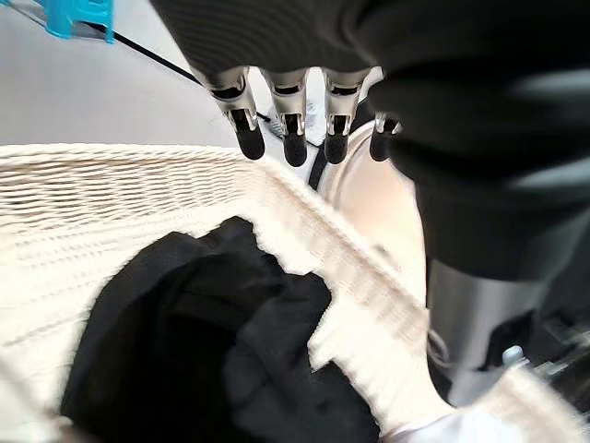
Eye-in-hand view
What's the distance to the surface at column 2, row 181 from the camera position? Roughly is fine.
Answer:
0.21m
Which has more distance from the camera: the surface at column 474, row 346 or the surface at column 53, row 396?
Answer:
the surface at column 53, row 396
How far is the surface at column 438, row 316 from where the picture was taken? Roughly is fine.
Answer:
0.08m
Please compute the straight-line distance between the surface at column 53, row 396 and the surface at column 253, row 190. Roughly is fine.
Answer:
0.31m
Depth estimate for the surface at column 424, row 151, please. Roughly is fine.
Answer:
0.06m
